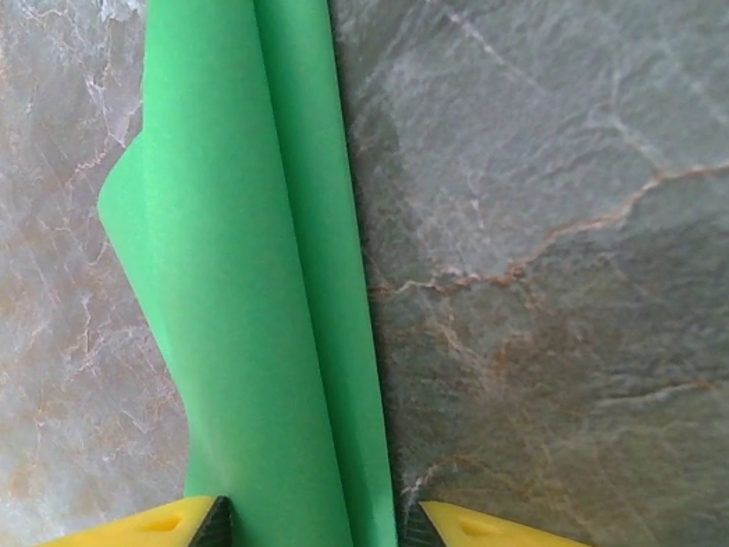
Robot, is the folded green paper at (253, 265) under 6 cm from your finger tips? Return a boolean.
True
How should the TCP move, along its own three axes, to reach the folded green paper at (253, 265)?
Left 1.0 cm, up 4.4 cm, forward 0.7 cm
